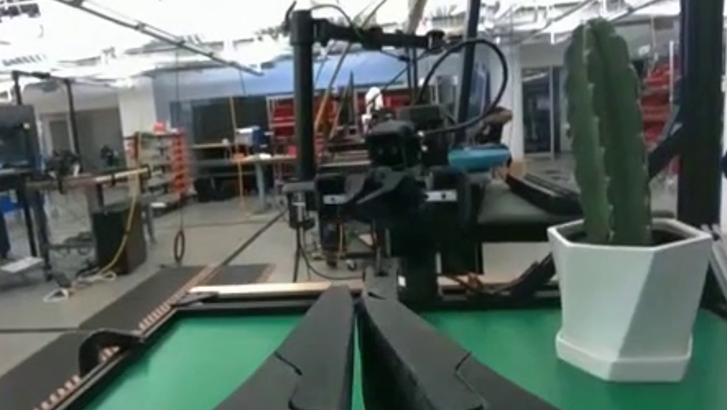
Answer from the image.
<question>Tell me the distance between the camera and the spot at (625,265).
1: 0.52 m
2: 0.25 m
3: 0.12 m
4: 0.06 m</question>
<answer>1</answer>
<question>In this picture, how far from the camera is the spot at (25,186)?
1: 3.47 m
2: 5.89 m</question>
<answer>1</answer>
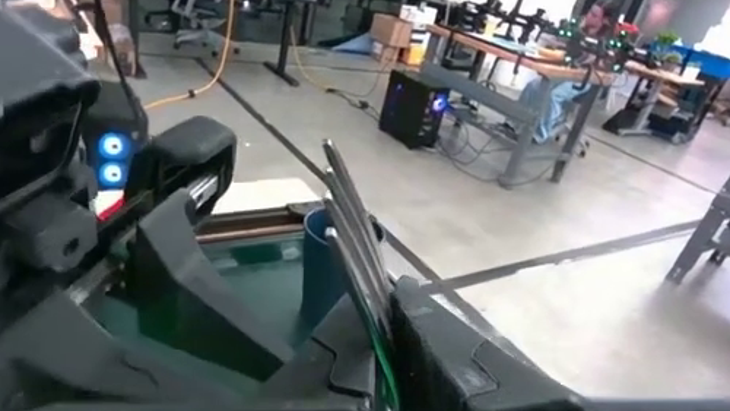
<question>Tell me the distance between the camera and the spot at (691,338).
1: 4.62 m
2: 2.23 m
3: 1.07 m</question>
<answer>2</answer>
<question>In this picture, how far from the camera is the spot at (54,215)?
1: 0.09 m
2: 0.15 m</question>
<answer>2</answer>
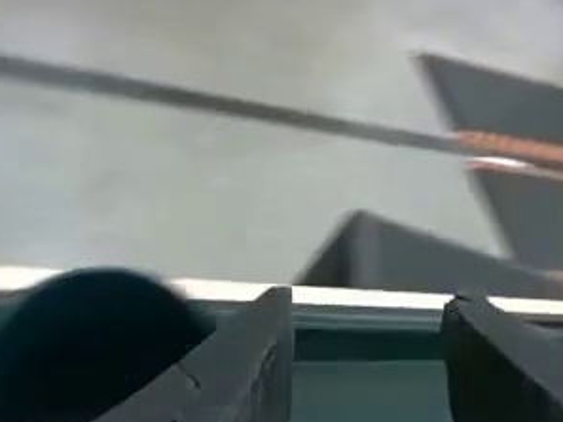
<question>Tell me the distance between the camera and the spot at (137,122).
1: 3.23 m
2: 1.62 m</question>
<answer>2</answer>
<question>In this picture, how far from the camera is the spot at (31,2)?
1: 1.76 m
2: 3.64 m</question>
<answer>1</answer>
